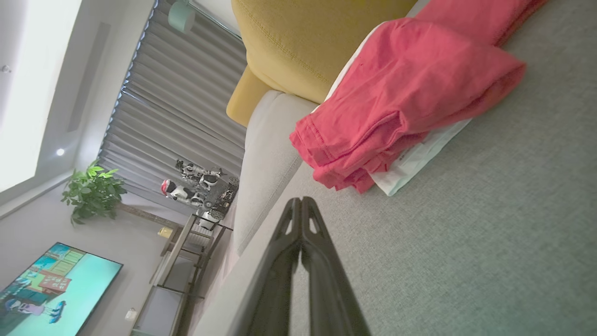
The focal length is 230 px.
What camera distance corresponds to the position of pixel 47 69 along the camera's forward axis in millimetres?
2330

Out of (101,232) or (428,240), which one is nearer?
(428,240)

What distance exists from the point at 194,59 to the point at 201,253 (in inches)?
106.84

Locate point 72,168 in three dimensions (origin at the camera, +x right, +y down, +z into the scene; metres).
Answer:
(-3.505, -0.281, 3.428)

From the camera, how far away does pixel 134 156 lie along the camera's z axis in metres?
3.594

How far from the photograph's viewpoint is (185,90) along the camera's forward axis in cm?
335.7

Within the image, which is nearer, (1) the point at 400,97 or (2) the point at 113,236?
(1) the point at 400,97

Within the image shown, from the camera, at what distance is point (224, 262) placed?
2.198 meters

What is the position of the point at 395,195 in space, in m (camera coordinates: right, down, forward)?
(0.083, 0.007, 0.198)

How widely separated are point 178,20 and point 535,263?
3497 mm

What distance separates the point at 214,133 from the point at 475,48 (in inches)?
153.25

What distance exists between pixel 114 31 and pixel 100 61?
43.1 centimetres

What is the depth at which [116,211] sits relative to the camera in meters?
3.225

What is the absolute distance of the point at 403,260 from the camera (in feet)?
0.550

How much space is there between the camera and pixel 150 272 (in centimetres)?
280.6

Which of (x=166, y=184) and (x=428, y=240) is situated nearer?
(x=428, y=240)

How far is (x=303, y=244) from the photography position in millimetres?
80
